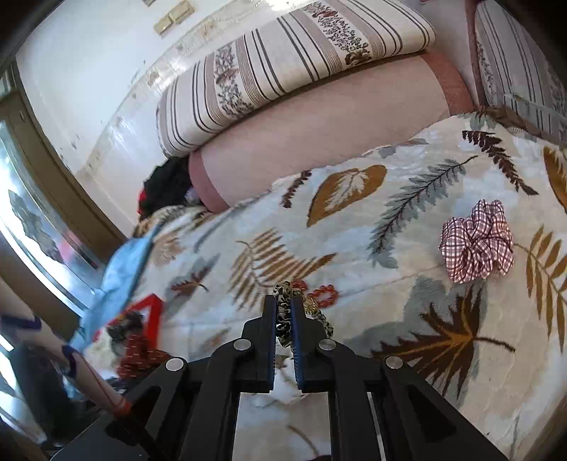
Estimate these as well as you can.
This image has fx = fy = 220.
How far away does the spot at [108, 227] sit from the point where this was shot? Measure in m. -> It's roughly 1.021 m from the lens.
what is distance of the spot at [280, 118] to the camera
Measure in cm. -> The depth is 42.7 cm.
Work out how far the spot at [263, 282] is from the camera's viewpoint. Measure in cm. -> Depth: 28.5 cm.
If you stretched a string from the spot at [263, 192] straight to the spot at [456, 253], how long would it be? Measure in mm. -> Just about 436 mm.
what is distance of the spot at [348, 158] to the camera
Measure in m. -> It's roughly 0.436 m from the lens.
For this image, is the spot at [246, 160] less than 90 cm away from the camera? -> Yes
